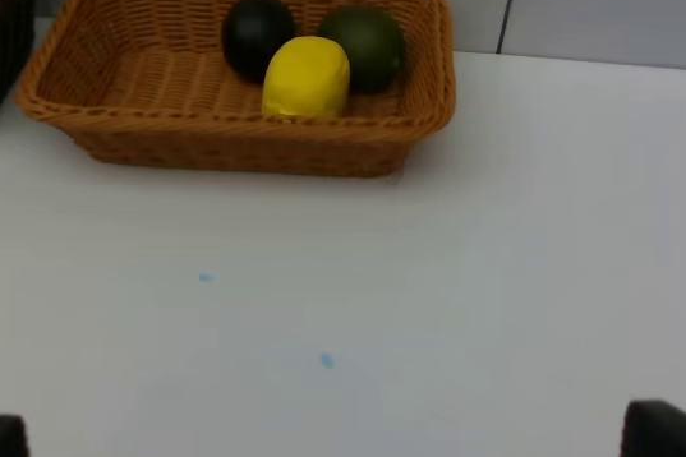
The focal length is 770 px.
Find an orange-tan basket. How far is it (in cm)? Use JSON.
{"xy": [238, 147], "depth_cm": 51.7}
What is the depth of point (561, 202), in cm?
53.4
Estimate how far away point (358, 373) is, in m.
0.436
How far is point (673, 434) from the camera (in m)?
0.104
